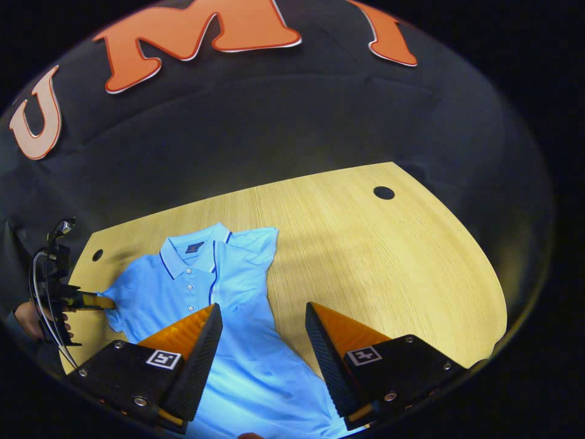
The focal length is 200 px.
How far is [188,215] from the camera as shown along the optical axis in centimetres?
43.9

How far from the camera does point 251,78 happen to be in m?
0.246

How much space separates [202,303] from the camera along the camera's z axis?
0.248 m

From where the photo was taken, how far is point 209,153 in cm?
36.3

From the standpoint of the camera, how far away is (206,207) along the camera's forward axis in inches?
17.93

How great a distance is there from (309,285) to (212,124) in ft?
1.179

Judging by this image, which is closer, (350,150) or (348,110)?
(348,110)

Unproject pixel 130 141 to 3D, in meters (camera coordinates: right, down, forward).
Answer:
(-0.312, -0.185, 0.260)

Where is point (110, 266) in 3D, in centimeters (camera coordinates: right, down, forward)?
(-45.0, 13.4, 31.8)

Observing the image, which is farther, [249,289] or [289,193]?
[289,193]

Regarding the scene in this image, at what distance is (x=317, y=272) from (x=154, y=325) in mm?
290

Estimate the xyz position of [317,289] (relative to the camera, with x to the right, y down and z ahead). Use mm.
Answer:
(39, 115, 268)

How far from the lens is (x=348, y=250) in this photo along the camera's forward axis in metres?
0.317

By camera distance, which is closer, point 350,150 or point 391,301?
point 391,301

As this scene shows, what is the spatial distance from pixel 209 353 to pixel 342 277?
0.760 feet

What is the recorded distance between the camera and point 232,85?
0.817 ft

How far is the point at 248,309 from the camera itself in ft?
0.787

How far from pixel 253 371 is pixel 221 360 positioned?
0.047 m

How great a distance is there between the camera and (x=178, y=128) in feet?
0.938

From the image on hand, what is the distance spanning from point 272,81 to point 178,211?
0.424 metres

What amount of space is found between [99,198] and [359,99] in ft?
2.305
